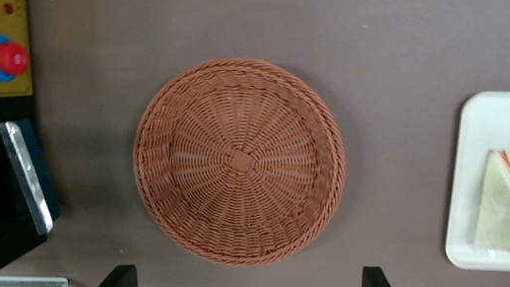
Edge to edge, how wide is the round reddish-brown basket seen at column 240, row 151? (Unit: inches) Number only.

11.4

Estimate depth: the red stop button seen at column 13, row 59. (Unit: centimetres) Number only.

49.7

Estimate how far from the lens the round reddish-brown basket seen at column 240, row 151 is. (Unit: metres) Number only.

0.559

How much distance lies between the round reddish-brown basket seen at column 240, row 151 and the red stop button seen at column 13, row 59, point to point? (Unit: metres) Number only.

0.322

